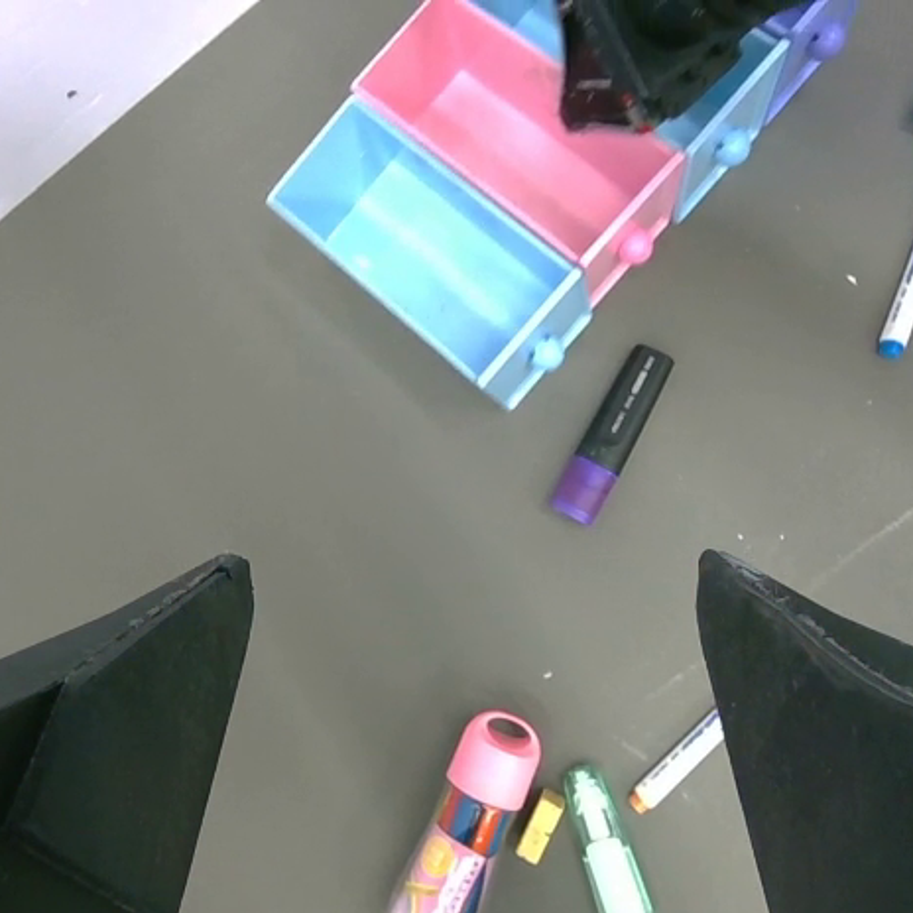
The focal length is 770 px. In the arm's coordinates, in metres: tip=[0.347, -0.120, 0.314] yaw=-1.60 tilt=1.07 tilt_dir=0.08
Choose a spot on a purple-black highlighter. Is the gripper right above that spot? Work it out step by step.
Purple-black highlighter: at (593, 473)
Going straight down, the gripper lands at: (582, 604)
Error right in the picture ≈ 0.009 m
Error up in the picture ≈ 0.070 m
Picture right, in the arm's axes = (cos(yaw), sin(yaw)) = (cos(-1.60), sin(-1.60)) = (-0.029, -1.000)
Picture up, in the arm's axes = (-sin(yaw), cos(yaw)) = (1.000, -0.029)
Move = error right · picture right + error up · picture up = 0.009 · (-0.029, -1.000) + 0.070 · (1.000, -0.029) = (0.070, -0.011) m
Target = tip + move = (0.347, -0.120) + (0.070, -0.011) = (0.417, -0.131) m
Length of the move = √(0.070² + (-0.011)²) = 0.071 m
Lined up (within 0.02 m)? 0.071 ≥ 0.02, so no
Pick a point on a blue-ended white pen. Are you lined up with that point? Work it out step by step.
Blue-ended white pen: at (912, 290)
Going straight down, the gripper lands at: (582, 604)
Error right in the picture ≈ 0.182 m
Error up in the picture ≈ 0.163 m
Picture right, in the arm's axes = (cos(yaw), sin(yaw)) = (cos(-1.60), sin(-1.60)) = (-0.029, -1.000)
Picture up, in the arm's axes = (-sin(yaw), cos(yaw)) = (1.000, -0.029)
Move = error right · picture right + error up · picture up = 0.182 · (-0.029, -1.000) + 0.163 · (1.000, -0.029) = (0.158, -0.187) m
Target = tip + move = (0.347, -0.120) + (0.158, -0.187) = (0.505, -0.307) m
Length of the move = √(0.158² + (-0.187)²) = 0.245 m
Lined up (within 0.02 m)? 0.245 ≥ 0.02, so no
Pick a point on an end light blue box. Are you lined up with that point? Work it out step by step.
End light blue box: at (465, 276)
Going straight down, the gripper lands at: (582, 604)
Error right in the picture ≈ -0.063 m
Error up in the picture ≈ 0.195 m
Picture right, in the arm's axes = (cos(yaw), sin(yaw)) = (cos(-1.60), sin(-1.60)) = (-0.029, -1.000)
Picture up, in the arm's axes = (-sin(yaw), cos(yaw)) = (1.000, -0.029)
Move = error right · picture right + error up · picture up = -0.063 · (-0.029, -1.000) + 0.195 · (1.000, -0.029) = (0.197, 0.057) m
Target = tip + move = (0.347, -0.120) + (0.197, 0.057) = (0.544, -0.063) m
Length of the move = √(0.197² + 0.057²) = 0.205 m
Lined up (within 0.02 m)? 0.205 ≥ 0.02, so no
